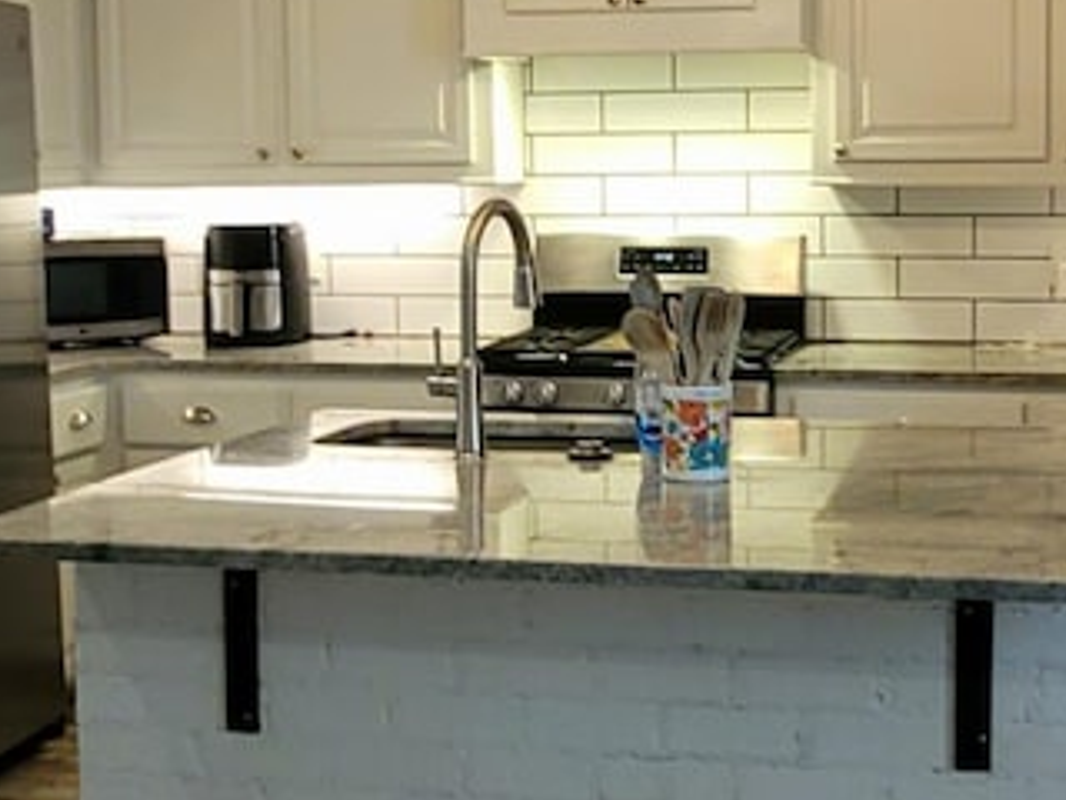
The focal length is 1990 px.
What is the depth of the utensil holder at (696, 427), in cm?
299.6
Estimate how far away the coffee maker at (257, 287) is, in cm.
516.0
